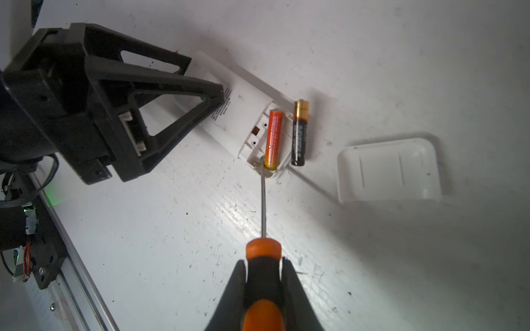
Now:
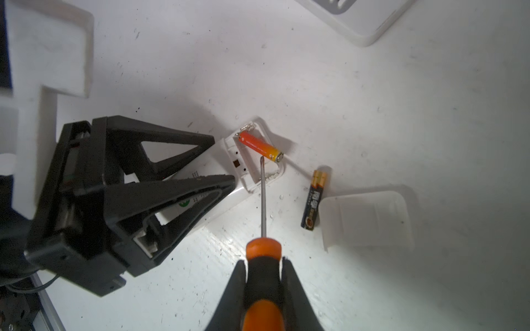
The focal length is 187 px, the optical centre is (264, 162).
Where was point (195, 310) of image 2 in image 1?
[209, 263]
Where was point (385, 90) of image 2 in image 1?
[433, 27]
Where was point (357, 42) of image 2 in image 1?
out of view
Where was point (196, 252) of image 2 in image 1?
[210, 208]
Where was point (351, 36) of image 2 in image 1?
out of view
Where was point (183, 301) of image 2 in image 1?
[196, 254]
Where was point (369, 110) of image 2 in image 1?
[411, 53]
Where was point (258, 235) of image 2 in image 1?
[275, 192]
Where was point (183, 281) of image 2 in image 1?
[197, 235]
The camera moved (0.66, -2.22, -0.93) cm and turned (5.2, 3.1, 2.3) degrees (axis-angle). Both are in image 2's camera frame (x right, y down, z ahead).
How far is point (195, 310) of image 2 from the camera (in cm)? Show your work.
Match in image 1: (209, 263)
Lens distortion: small, but non-square pixels can throw off triangulation
Depth by eye ≈ 17.3 cm
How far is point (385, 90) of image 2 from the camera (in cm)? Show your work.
Match in image 1: (433, 27)
Lens distortion: small, but non-square pixels can throw off triangulation
Depth by eye ≈ 14.1 cm
